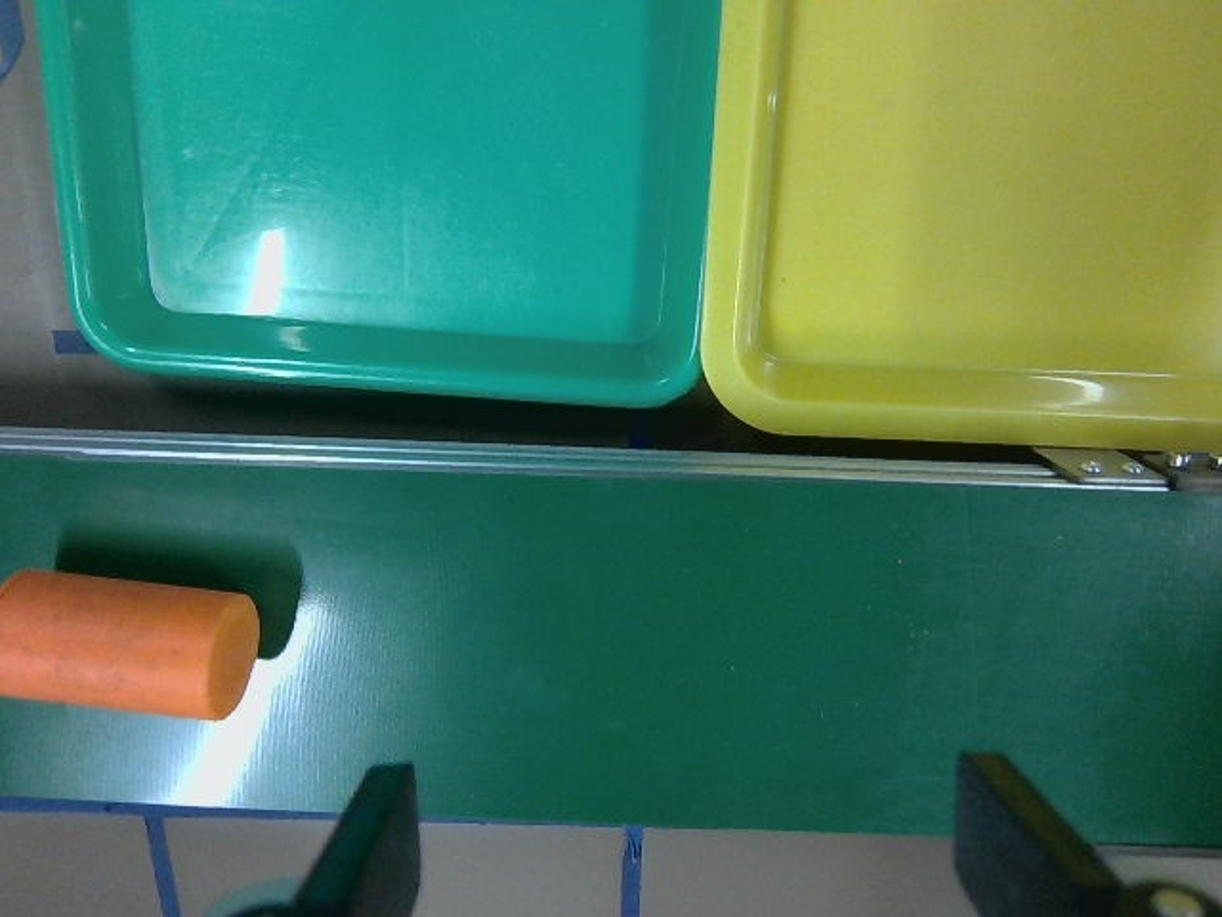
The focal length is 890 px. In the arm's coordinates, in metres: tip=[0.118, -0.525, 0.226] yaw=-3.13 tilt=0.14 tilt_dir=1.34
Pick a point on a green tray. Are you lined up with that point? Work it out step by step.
Green tray: pixel (417, 195)
Going straight down, the gripper lands at: (663, 512)
Error right in the image ≈ -0.095 m
Error up in the image ≈ 0.112 m
Image right, in the arm's axes = (cos(yaw), sin(yaw)) = (cos(-3.13), sin(-3.13)) = (-1.000, -0.012)
Image up, in the arm's axes = (-sin(yaw), cos(yaw)) = (0.012, -1.000)
Move = error right * image right + error up * image up = -0.095 * (-1.000, -0.012) + 0.112 * (0.012, -1.000) = (0.096, -0.111) m
Target = tip + move = (0.118, -0.525) + (0.096, -0.111) = (0.214, -0.636) m
Distance to move = sqrt(0.096^2 + (-0.111)^2) = 0.147 m
Lined up (within 0.02 m)? 0.147 >= 0.02, so no
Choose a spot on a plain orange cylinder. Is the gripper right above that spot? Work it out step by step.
Plain orange cylinder: pixel (121, 644)
Going straight down, the gripper lands at: (663, 512)
Error right in the image ≈ -0.184 m
Error up in the image ≈ -0.036 m
Image right, in the arm's axes = (cos(yaw), sin(yaw)) = (cos(-3.13), sin(-3.13)) = (-1.000, -0.012)
Image up, in the arm's axes = (-sin(yaw), cos(yaw)) = (0.012, -1.000)
Move = error right * image right + error up * image up = -0.184 * (-1.000, -0.012) + (-0.036) * (0.012, -1.000) = (0.184, 0.038) m
Target = tip + move = (0.118, -0.525) + (0.184, 0.038) = (0.302, -0.487) m
Distance to move = sqrt(0.184^2 + 0.038^2) = 0.188 m
Lined up (within 0.02 m)? 0.188 >= 0.02, so no
